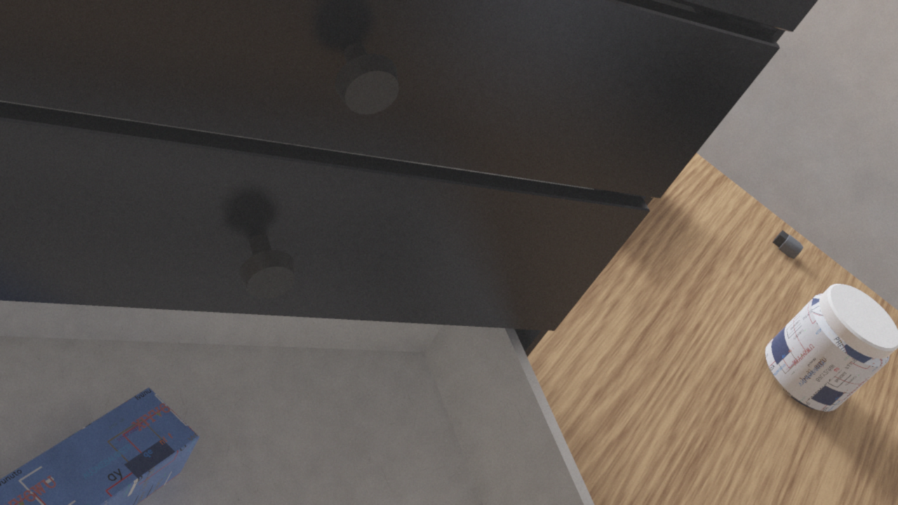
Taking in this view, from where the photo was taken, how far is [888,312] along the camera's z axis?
4.064ft

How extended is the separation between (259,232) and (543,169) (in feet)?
0.504

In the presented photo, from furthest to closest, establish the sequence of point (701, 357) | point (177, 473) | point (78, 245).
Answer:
1. point (701, 357)
2. point (177, 473)
3. point (78, 245)

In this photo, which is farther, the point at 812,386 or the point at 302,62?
the point at 812,386

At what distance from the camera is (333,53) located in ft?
1.565

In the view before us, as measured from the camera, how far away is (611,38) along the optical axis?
525mm

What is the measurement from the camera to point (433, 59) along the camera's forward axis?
499mm

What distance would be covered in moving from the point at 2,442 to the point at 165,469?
9.2 cm

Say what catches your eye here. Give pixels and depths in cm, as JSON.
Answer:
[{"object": "plug", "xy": [788, 245], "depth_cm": 121.1}]

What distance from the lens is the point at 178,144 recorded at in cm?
48.8

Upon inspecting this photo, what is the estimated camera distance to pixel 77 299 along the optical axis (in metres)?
0.541

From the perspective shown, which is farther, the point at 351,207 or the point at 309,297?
the point at 309,297

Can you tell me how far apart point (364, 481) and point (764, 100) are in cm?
98.2

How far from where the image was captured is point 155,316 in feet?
2.267

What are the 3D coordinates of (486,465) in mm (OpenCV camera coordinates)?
(26, 145, 742)

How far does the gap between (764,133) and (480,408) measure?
35.32 inches

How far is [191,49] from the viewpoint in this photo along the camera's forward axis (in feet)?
1.479

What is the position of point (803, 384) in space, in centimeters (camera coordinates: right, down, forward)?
(32.8, 12.2, 100.7)
